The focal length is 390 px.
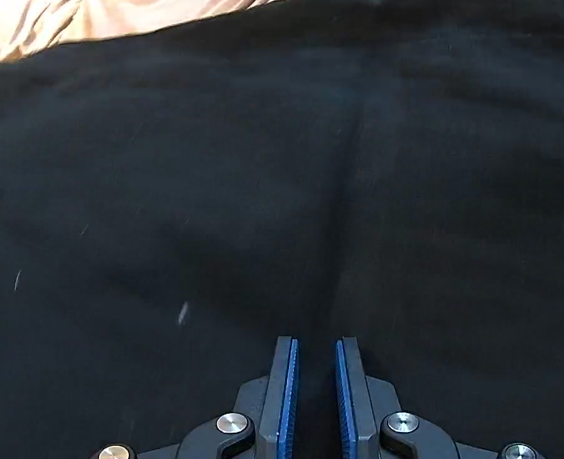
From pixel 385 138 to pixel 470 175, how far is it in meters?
0.038

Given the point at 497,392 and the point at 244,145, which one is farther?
the point at 244,145

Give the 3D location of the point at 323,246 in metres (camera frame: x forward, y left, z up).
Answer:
(0.145, -0.015, -0.006)

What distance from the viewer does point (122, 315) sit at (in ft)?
0.523

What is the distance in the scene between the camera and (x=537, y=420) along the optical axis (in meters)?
0.097

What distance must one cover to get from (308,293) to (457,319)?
54 millimetres

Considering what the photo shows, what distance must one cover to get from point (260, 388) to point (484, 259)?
8.6 cm

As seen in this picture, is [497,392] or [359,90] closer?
[497,392]

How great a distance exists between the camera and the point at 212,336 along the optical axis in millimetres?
147

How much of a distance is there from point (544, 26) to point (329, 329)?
0.172 metres

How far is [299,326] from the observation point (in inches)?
5.46

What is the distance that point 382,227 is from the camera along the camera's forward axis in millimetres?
141

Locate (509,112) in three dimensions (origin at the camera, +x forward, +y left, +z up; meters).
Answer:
(0.135, -0.090, 0.049)

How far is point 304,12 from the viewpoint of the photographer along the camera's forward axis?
185mm

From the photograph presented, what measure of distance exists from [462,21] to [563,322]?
14.3cm

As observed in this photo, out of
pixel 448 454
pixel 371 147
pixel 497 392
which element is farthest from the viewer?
pixel 371 147

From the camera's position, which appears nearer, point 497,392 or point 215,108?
point 497,392

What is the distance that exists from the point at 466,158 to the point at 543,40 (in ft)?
0.270

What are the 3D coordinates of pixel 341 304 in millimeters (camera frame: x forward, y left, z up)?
(137, -21, -26)

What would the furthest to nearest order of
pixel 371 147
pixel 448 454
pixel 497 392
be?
pixel 371 147 > pixel 497 392 > pixel 448 454

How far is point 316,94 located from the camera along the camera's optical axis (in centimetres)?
17.3

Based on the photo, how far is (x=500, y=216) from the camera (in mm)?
127

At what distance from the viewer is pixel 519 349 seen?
0.358 ft
